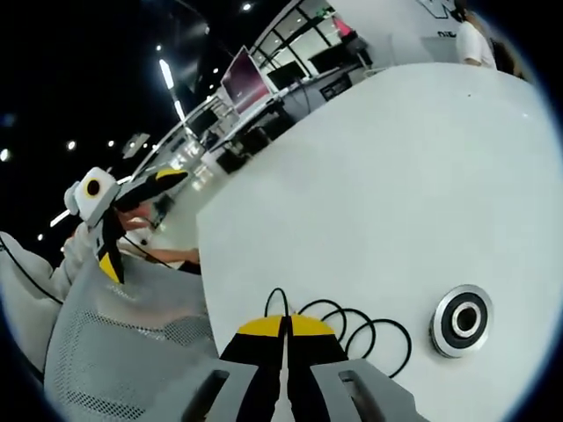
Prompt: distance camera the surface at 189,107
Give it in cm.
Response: ~367.7 cm.

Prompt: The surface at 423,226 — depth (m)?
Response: ~0.118 m.

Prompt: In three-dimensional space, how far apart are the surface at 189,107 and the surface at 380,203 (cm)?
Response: ~527.5 cm.

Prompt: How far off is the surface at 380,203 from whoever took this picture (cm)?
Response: ~16.0 cm.

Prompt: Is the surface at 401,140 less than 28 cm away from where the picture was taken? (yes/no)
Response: Yes.

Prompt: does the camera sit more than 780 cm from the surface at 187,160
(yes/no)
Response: No.

